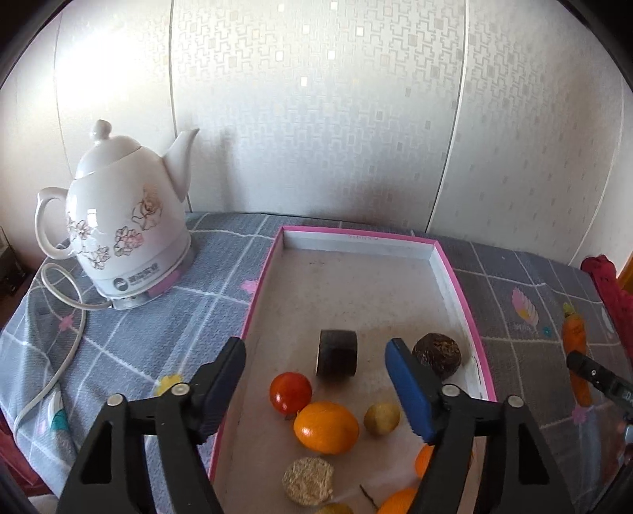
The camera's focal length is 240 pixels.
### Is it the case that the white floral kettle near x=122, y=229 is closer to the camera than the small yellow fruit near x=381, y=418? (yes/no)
No.

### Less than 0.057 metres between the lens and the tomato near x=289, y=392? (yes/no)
No.

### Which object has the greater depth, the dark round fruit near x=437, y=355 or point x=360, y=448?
The dark round fruit near x=437, y=355.

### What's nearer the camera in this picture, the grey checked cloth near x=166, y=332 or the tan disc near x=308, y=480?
The tan disc.

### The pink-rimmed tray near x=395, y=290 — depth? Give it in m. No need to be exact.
0.24 metres.

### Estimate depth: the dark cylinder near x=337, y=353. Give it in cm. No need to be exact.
15 centimetres.

